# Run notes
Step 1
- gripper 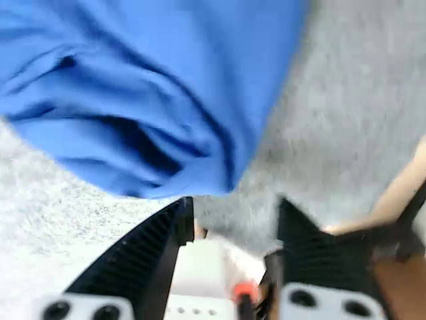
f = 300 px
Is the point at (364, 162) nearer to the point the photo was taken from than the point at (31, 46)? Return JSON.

{"value": false}

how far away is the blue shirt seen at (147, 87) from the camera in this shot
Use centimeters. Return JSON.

{"value_cm": 17.2}

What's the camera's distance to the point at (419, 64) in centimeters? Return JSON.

{"value_cm": 17.7}

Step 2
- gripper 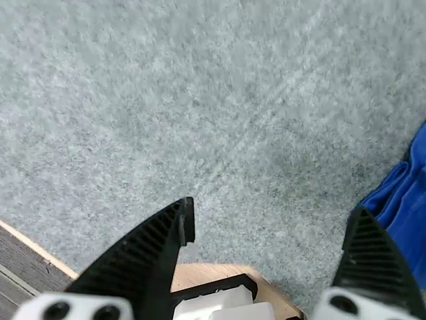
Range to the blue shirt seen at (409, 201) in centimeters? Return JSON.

{"value_cm": 19.4}

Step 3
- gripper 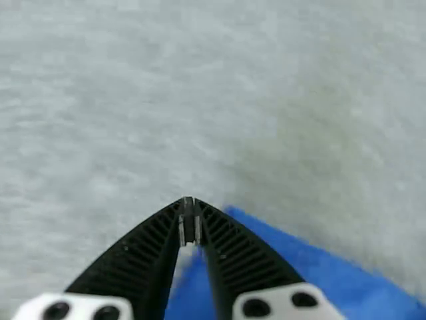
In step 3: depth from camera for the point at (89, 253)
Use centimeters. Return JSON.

{"value_cm": 18.8}

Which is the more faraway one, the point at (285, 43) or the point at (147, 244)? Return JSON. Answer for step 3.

{"value": "point at (285, 43)"}

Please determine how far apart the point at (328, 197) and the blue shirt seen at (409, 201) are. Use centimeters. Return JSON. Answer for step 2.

{"value_cm": 5.1}

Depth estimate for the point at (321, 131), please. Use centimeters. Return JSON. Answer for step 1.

{"value_cm": 19.9}

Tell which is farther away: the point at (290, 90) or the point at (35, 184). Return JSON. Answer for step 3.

{"value": "point at (290, 90)"}

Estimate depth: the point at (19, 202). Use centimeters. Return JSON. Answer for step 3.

{"value_cm": 18.0}

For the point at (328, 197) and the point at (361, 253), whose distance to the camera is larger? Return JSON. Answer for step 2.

{"value": "point at (328, 197)"}

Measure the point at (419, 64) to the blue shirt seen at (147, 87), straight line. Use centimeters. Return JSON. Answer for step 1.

{"value_cm": 15.9}

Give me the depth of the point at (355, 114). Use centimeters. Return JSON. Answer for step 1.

{"value_cm": 19.3}

